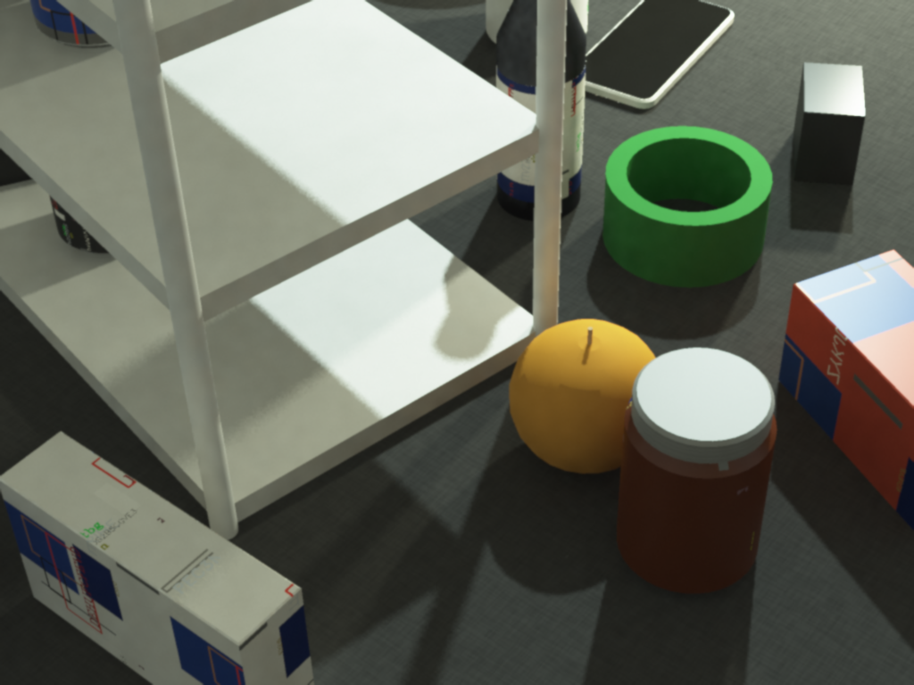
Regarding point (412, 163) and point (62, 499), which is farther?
point (412, 163)

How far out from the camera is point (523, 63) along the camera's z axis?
3.168 feet

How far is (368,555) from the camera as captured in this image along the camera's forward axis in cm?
84.2

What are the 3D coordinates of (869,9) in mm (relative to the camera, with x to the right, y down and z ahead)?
(309, -250, 1223)

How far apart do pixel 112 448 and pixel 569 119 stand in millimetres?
338

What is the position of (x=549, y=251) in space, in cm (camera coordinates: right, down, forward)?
(5.1, -5.0, 90.0)

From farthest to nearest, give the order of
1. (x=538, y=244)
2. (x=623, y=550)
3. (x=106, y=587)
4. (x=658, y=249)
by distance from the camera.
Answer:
(x=658, y=249) → (x=538, y=244) → (x=623, y=550) → (x=106, y=587)

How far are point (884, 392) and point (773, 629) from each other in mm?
134

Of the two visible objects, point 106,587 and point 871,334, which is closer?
point 106,587

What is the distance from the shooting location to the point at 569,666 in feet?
2.584

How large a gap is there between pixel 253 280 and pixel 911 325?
0.345 meters

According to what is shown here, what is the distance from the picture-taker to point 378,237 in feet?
3.313

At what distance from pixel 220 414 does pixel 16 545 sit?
0.129 meters

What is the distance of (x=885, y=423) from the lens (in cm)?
83.8

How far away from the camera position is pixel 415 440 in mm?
902

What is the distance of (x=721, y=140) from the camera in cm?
102.2

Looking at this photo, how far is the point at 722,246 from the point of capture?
0.974 meters
